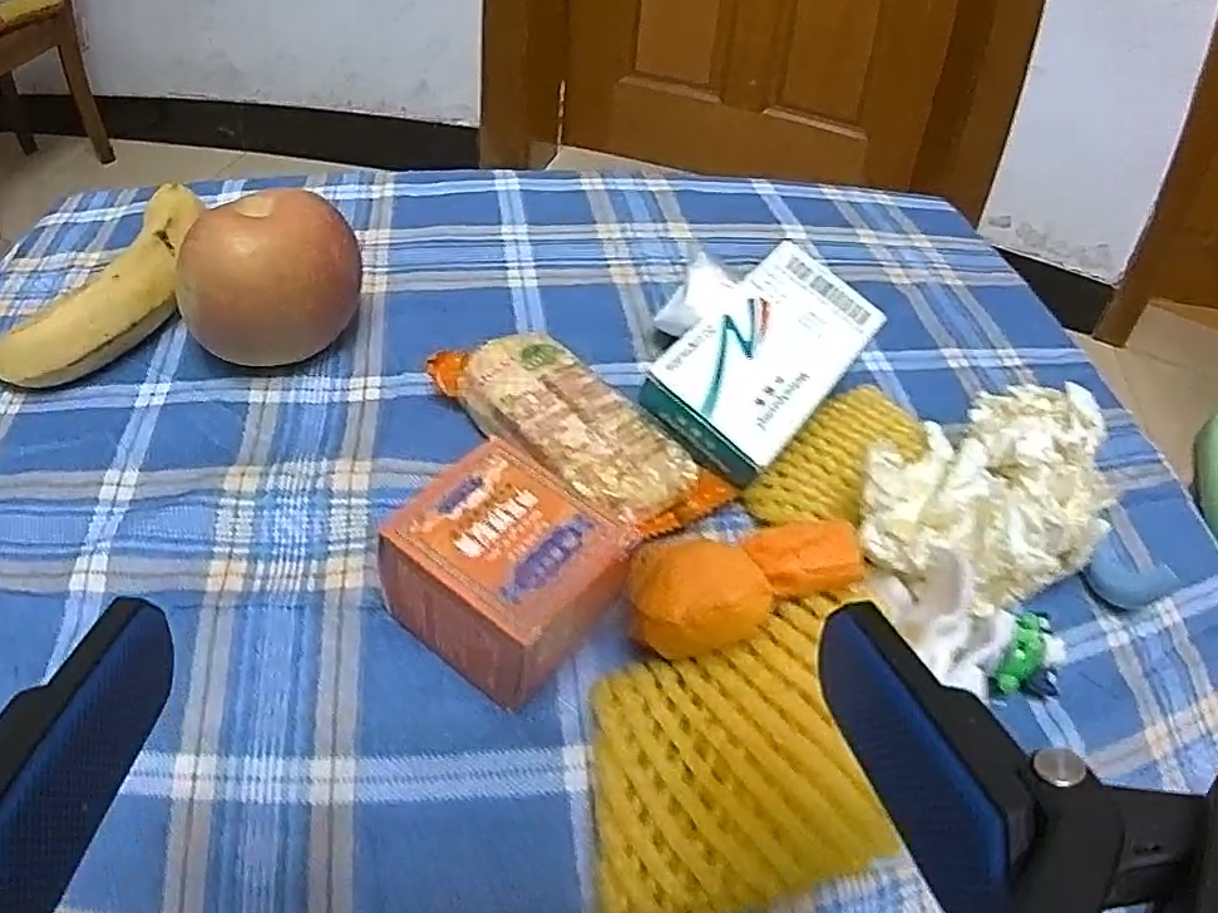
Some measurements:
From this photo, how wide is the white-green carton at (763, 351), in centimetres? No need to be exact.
~5 centimetres
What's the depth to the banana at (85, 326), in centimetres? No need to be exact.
~27 centimetres
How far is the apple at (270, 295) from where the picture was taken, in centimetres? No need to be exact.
~26 centimetres
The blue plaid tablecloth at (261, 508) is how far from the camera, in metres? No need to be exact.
~0.24 metres
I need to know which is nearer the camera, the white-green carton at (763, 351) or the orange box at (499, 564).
The orange box
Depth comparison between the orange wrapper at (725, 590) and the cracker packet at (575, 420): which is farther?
The cracker packet
